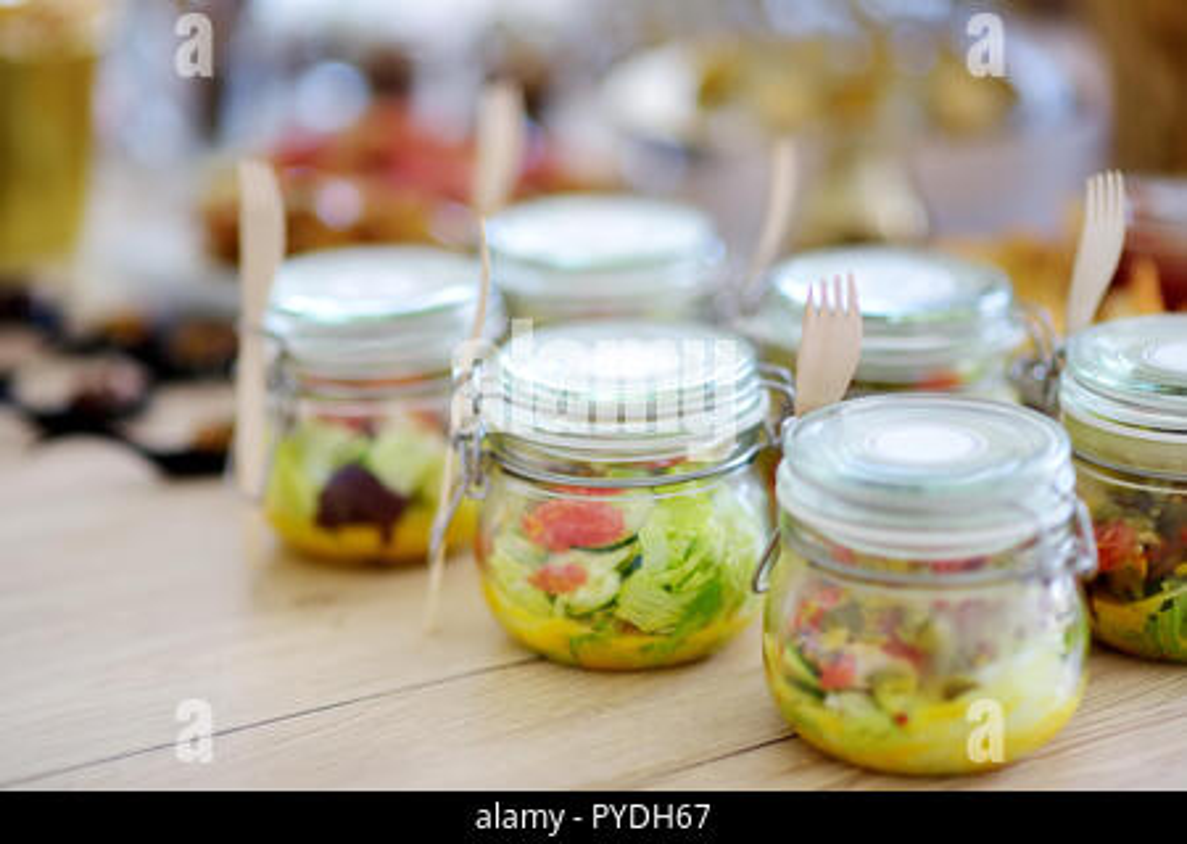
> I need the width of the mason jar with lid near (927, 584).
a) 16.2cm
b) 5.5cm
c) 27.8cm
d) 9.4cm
d)
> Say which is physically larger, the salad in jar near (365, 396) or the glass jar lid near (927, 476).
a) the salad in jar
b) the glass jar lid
a)
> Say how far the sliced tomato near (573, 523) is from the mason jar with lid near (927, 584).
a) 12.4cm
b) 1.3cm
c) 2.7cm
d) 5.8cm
a)
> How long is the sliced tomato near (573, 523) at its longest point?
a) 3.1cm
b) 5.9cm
a)
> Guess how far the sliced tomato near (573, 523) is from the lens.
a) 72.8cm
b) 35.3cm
a)
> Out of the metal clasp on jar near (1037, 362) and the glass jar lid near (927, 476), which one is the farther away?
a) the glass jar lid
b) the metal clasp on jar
b)
